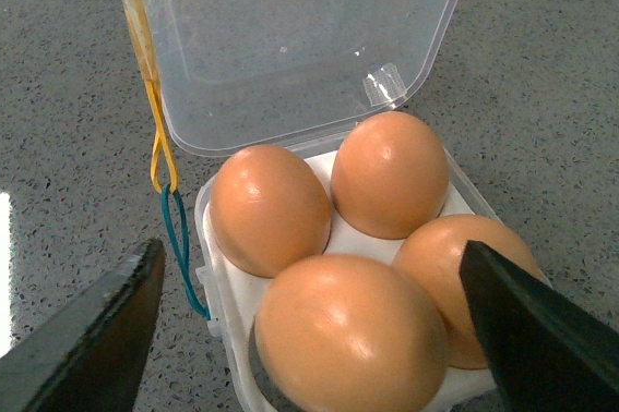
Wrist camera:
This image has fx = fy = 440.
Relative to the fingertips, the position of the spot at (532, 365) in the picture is lower.
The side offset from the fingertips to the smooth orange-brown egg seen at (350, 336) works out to 0.4 in to the right.
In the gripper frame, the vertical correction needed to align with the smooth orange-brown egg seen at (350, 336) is 0.7 in down.
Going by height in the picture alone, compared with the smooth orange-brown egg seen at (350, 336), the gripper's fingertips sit higher.
